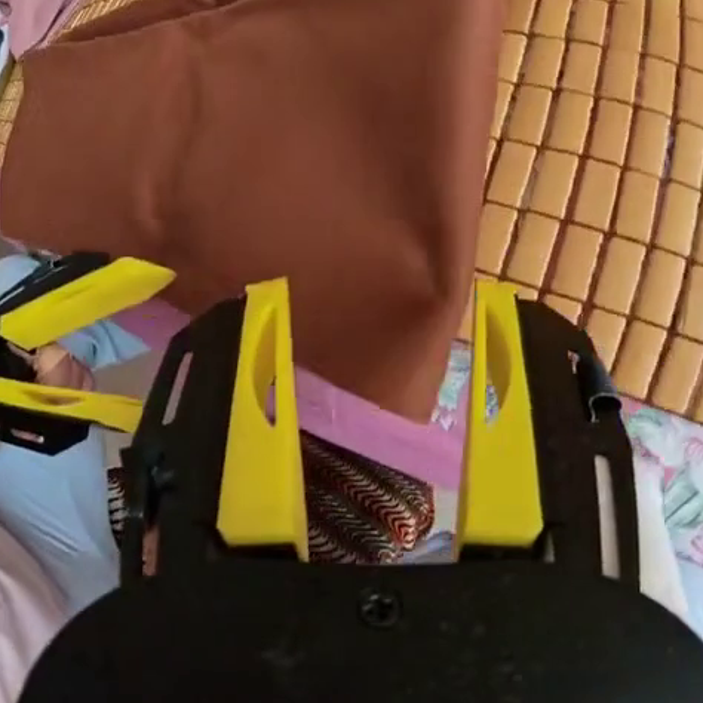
Does the surface at (591, 226) lie beyond 8.9 centimeters of the camera?
Yes.
What is the distance between the camera and the surface at (678, 111)? Round it.
16 centimeters.
Could you check if the surface at (622, 0) is closer to the camera than 7.8 centimeters?
No.
